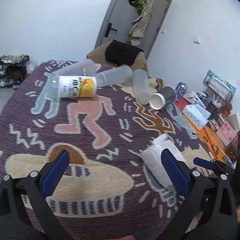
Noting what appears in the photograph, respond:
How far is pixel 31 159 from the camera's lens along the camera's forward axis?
14.6 cm

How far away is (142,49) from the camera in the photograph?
1.586 m

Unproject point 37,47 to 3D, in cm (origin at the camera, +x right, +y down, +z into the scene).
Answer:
(-121.1, -108.8, 108.8)

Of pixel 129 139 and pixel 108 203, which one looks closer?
pixel 108 203

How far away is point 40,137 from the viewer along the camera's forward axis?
185mm

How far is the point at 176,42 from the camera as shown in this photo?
43.81 inches

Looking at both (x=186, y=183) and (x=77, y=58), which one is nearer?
(x=186, y=183)

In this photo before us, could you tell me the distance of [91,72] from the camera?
0.378m

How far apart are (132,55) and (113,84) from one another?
623 mm

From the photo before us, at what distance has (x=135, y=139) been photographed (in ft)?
0.916

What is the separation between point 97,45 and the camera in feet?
4.595

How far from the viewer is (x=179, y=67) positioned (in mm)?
1144

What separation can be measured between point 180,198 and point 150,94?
0.353 meters

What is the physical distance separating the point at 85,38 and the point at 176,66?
51.68 inches

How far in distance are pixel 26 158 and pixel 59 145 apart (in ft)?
0.236

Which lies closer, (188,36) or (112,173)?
(112,173)

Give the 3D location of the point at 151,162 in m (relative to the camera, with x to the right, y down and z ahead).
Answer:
(0.061, 0.081, 0.200)

